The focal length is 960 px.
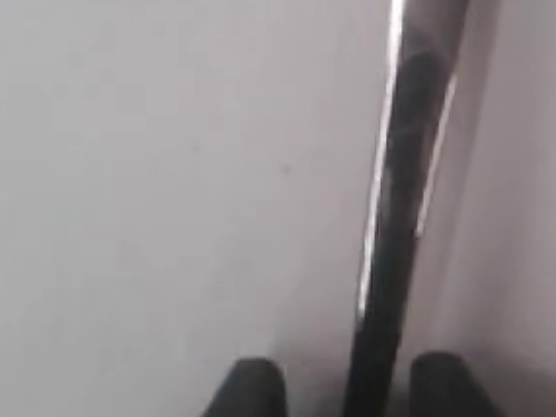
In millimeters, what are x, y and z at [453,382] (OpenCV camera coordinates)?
(20, 20, 110)

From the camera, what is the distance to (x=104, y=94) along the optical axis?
0.123 metres

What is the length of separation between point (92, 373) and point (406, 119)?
52 millimetres

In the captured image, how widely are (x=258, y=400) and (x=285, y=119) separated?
3.5 cm

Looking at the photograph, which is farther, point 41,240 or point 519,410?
point 41,240

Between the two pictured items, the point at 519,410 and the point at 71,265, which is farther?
the point at 71,265

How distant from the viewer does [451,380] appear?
0.111m

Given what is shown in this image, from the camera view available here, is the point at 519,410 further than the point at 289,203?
No

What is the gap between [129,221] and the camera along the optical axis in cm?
12.4

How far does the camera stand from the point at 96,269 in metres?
0.125

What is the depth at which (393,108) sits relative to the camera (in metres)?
0.117

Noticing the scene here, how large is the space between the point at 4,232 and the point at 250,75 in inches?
1.50

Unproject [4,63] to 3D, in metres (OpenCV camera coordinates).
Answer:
(-0.034, -0.018, 0.124)

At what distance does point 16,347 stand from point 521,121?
0.071 metres

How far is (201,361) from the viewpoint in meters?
0.124

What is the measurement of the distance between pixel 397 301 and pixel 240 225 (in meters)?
0.022

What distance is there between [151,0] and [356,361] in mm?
52

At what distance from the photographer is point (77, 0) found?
0.402ft

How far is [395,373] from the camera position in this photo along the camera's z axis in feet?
0.397

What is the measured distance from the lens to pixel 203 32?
12.0 centimetres

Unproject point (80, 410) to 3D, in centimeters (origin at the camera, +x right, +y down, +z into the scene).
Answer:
(-2.6, 2.6, 12.7)
